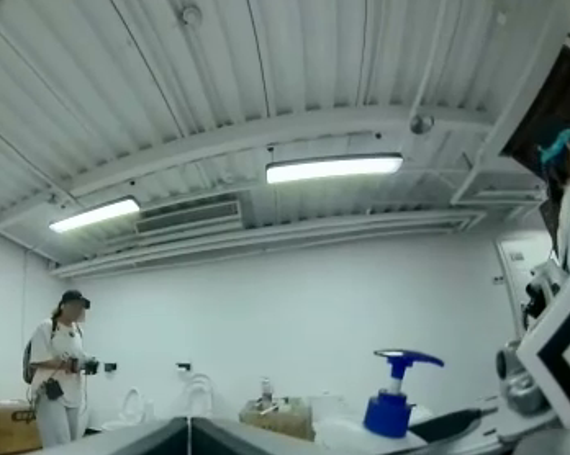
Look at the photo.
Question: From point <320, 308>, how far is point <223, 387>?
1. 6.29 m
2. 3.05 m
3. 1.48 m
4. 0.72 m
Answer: 3.

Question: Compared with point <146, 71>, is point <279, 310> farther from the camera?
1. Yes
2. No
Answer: 1.

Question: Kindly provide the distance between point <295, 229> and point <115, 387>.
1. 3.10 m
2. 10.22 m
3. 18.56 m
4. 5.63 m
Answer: 1.

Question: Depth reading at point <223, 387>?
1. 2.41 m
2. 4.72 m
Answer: 1.

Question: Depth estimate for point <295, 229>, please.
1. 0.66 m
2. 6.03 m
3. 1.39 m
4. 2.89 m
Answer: 4.

